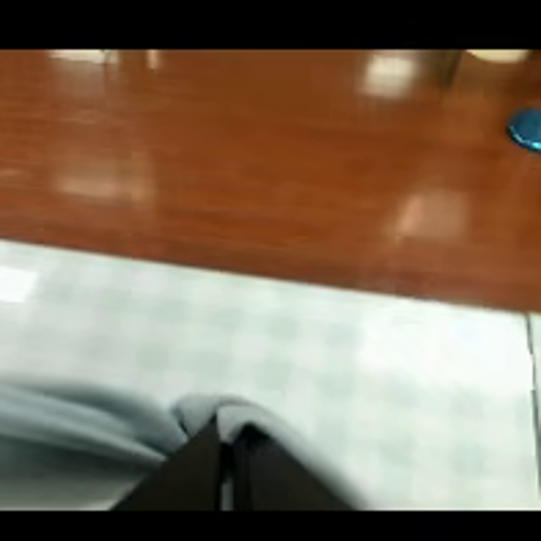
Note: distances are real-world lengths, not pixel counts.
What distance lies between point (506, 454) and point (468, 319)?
14.7 cm

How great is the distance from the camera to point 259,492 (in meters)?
0.138

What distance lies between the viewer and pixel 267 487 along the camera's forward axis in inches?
5.51

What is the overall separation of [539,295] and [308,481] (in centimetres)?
62.5

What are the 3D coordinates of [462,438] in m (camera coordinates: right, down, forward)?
(0.173, 0.151, 0.572)

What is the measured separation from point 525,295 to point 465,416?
18.2 cm

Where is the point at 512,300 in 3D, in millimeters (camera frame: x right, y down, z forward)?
(258, 33, 696)

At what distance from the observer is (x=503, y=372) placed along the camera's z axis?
2.042 ft

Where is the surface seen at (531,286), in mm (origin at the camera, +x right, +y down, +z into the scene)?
(282, 19, 709)

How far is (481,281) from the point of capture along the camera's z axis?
2.333 feet

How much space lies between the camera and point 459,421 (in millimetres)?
584

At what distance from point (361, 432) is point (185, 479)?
450 mm

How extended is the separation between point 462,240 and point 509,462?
279mm

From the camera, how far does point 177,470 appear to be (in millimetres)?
146

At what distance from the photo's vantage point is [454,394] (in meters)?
0.603

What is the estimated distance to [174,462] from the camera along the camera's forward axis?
0.498ft

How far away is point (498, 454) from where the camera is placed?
1.851 ft
